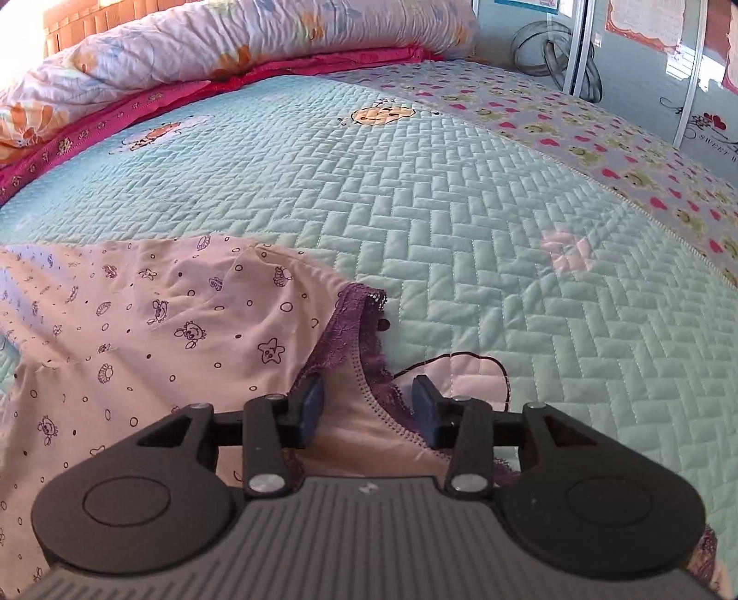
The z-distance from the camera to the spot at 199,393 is 11.6 cm.
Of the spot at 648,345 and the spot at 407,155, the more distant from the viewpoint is the spot at 407,155.
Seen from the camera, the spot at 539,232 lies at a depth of 25.8 cm.
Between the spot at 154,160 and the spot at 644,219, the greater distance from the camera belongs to the spot at 154,160.
